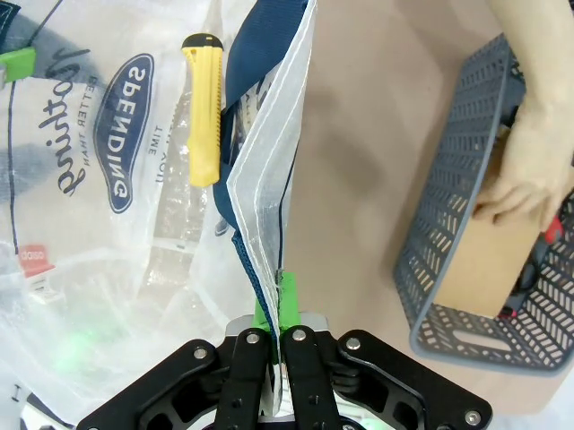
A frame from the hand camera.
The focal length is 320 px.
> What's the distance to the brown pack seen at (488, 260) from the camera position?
I'd say 33.2 centimeters.
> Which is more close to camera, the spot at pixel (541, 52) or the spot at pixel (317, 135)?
The spot at pixel (541, 52), by the look of it.
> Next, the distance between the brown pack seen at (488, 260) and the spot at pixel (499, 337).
Somewhere around 9.3 centimeters.
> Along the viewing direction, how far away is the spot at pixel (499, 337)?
The camera is 30.0 centimeters from the spot at pixel (499, 337).
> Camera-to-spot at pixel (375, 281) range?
36.5 centimeters, roughly.
